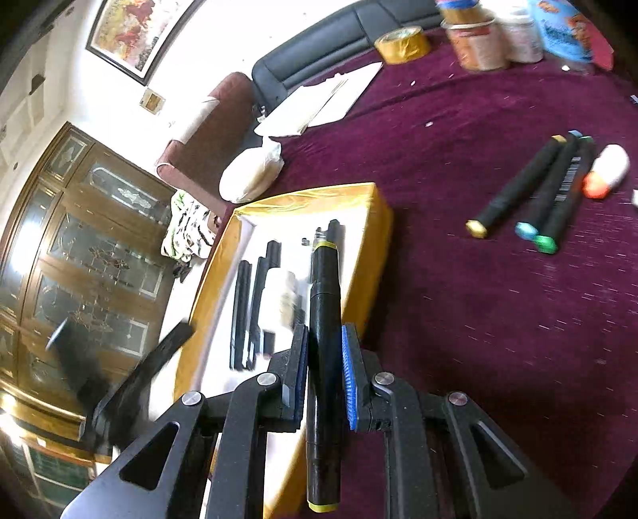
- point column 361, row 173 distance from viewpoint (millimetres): 263
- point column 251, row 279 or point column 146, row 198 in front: point column 251, row 279
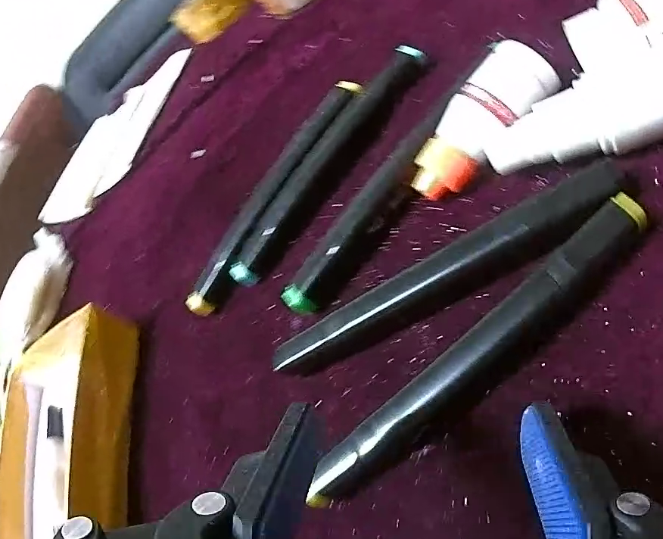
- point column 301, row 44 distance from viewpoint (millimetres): 327
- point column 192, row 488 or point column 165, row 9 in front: point column 192, row 488
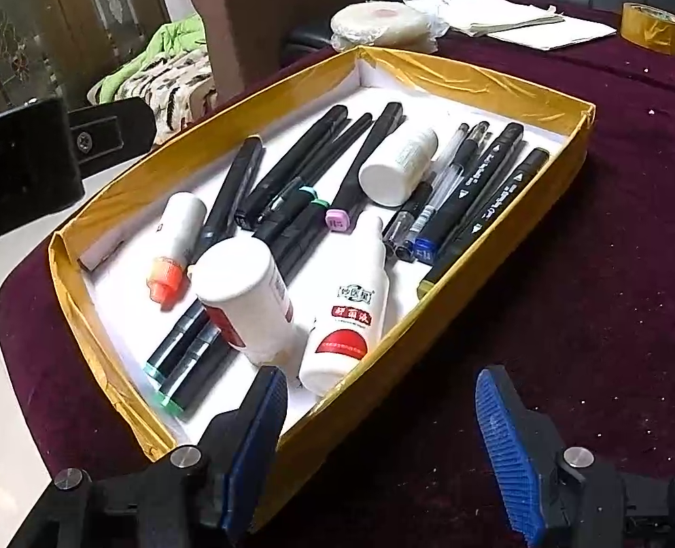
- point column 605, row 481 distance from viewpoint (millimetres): 61
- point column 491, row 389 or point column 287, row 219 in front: point column 491, row 389
